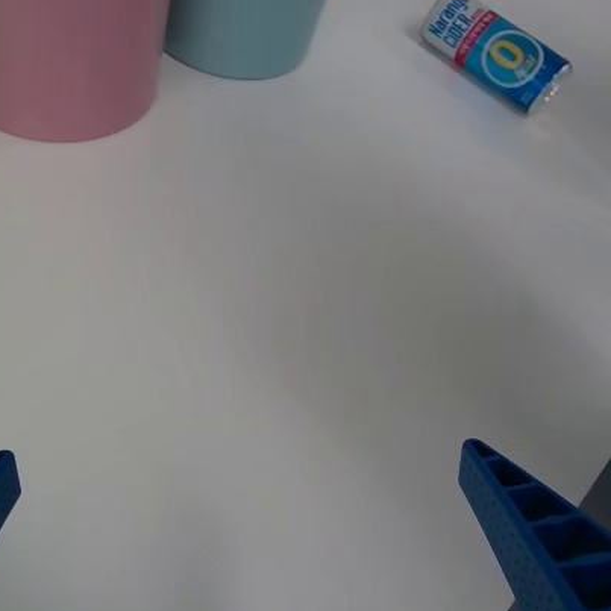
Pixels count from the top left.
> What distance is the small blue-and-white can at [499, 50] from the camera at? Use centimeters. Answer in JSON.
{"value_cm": 51.7}
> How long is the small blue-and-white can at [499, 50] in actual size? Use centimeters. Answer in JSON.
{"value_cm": 13.0}
